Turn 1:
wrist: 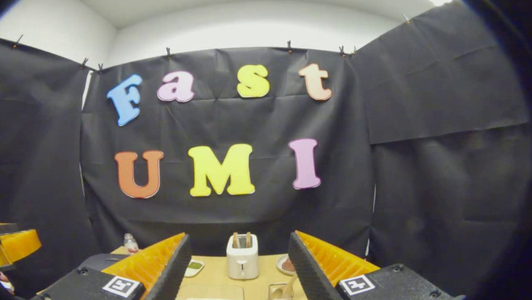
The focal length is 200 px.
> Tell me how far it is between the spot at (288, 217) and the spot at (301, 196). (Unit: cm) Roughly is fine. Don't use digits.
fifteen centimetres
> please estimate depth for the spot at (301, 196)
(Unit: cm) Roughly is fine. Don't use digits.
one hundred seven centimetres
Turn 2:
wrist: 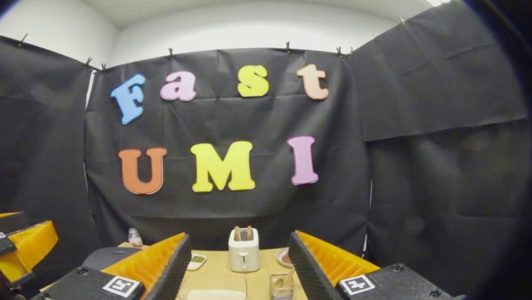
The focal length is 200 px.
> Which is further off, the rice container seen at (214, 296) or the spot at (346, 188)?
the spot at (346, 188)
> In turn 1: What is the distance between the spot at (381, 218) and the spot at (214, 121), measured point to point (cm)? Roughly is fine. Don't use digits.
one hundred nineteen centimetres
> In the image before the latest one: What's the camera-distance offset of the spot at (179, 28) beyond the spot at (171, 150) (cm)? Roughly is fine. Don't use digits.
forty-one centimetres
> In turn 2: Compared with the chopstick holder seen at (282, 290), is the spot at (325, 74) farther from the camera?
yes
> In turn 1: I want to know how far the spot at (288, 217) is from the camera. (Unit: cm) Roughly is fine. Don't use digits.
one hundred five centimetres
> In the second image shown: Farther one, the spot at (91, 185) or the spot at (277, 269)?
the spot at (91, 185)
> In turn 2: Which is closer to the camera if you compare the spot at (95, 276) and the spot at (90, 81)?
the spot at (95, 276)
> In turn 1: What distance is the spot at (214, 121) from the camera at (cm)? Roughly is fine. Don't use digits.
one hundred nine centimetres
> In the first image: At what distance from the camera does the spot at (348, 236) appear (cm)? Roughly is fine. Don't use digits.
one hundred five centimetres
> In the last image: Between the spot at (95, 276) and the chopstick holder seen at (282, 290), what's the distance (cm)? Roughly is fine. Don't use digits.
sixty-one centimetres
